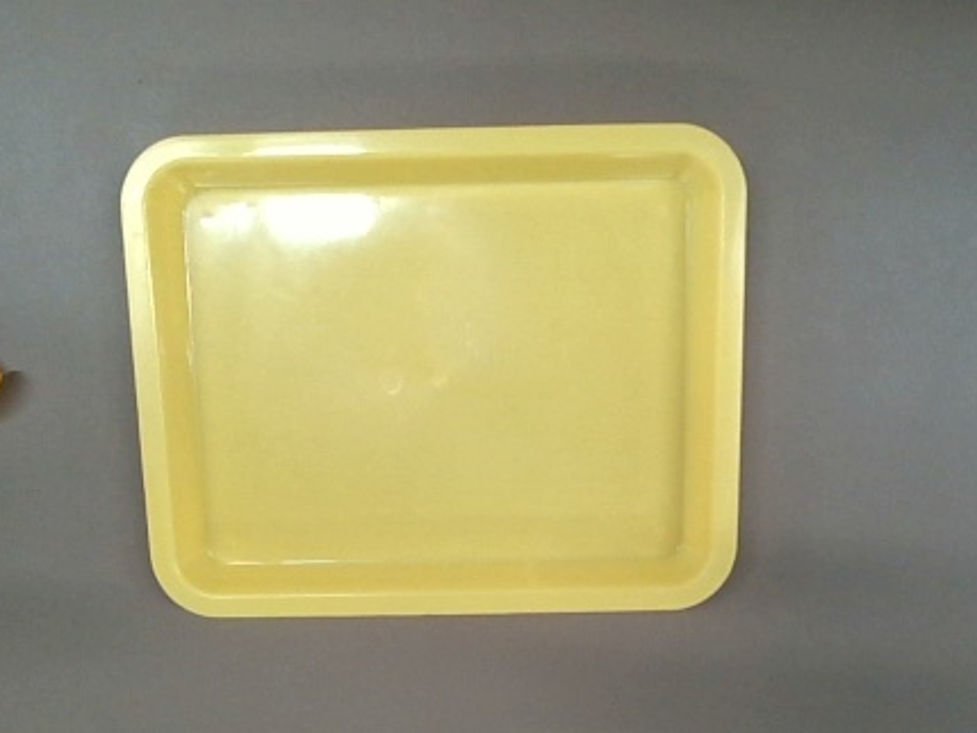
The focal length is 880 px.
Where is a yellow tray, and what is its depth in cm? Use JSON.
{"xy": [438, 356], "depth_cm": 50.8}
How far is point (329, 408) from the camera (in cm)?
51.4
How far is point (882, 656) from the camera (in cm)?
53.3
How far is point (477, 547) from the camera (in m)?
0.528
